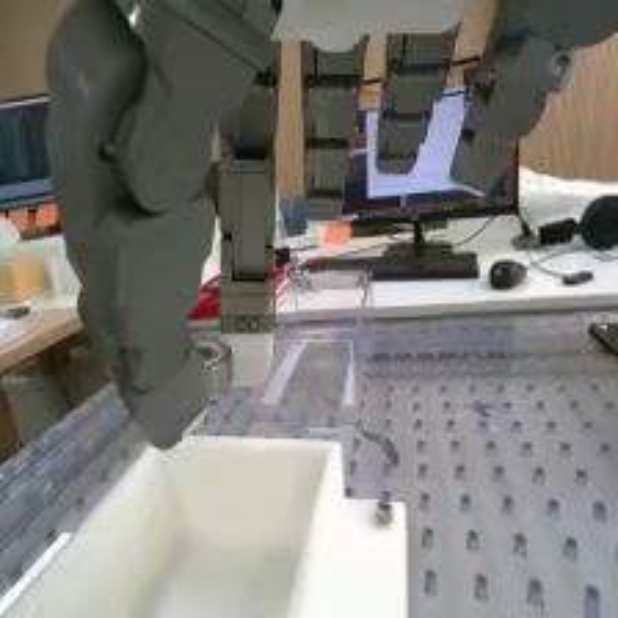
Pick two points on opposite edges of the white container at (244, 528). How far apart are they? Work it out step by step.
Actual span ~ 15.6 cm
Opposite edges: (81, 528), (404, 528)
Span in pixels = 404 - 81 = 323 px
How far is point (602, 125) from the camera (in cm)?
216.1
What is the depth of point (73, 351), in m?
1.616
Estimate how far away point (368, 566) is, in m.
0.187
